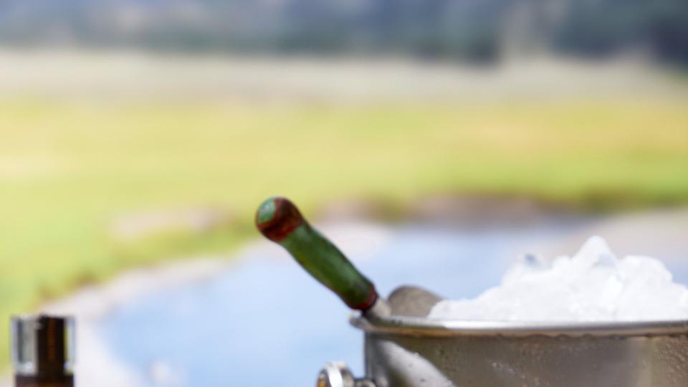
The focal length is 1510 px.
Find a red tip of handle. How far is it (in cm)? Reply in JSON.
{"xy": [277, 218], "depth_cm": 111.2}
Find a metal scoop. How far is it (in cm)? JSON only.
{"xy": [335, 264], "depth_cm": 115.6}
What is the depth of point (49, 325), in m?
1.26
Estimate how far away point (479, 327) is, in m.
1.05
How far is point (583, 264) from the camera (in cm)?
114.8
